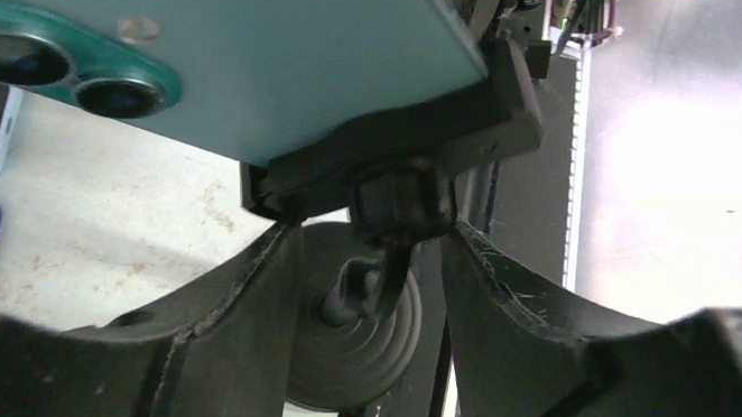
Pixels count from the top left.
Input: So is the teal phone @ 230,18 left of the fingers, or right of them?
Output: left
